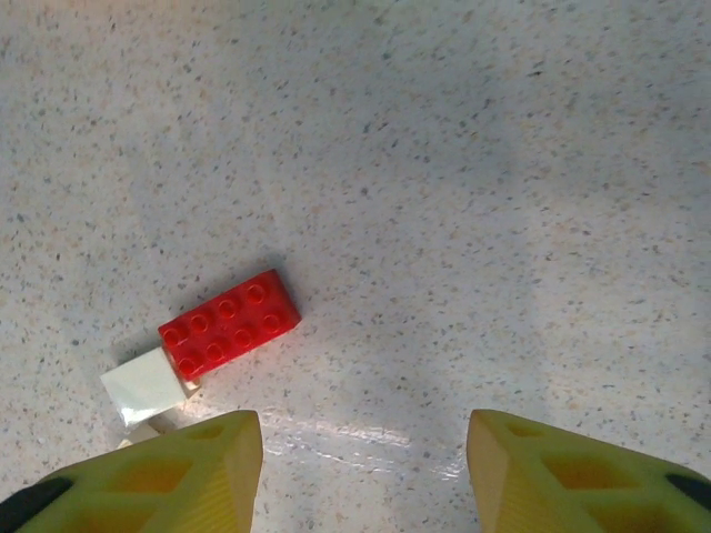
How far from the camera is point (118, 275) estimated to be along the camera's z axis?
0.24 metres

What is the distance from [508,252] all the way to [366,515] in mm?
163

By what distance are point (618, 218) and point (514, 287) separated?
6.1 centimetres

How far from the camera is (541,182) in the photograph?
21.7 cm

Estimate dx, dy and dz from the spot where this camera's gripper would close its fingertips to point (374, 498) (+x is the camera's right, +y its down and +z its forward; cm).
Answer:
(0.8, 9.1, 14.5)

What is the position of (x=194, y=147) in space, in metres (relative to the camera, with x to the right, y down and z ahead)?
(-0.085, -0.065, 0.227)

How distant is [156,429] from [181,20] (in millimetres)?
220

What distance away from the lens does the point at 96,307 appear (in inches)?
9.39

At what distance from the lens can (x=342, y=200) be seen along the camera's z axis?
8.83 inches

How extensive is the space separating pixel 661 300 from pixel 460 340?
4.06 inches

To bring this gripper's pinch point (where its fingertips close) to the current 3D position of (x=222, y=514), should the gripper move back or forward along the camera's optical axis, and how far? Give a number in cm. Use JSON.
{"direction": "back", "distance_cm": 2.4}

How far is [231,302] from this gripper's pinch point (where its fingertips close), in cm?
13.3

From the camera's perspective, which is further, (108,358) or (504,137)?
(108,358)

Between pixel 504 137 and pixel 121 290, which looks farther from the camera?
pixel 121 290

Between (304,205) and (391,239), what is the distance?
0.158ft

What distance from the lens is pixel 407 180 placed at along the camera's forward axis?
221mm

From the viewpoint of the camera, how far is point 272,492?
24.2 centimetres

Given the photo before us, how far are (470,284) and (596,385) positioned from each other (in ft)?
0.28

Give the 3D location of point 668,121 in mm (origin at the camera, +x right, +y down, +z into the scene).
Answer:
(152, -73, 210)

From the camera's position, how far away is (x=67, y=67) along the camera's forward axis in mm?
227

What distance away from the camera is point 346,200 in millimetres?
224

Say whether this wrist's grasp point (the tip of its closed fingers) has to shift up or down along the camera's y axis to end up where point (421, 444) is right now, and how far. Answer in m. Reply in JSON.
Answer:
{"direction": "down", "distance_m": 0.059}

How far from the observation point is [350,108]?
22.0 centimetres

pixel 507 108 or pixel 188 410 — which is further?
pixel 188 410

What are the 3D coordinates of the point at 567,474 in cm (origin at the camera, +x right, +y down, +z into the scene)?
(3.5, 3.4, 7.1)
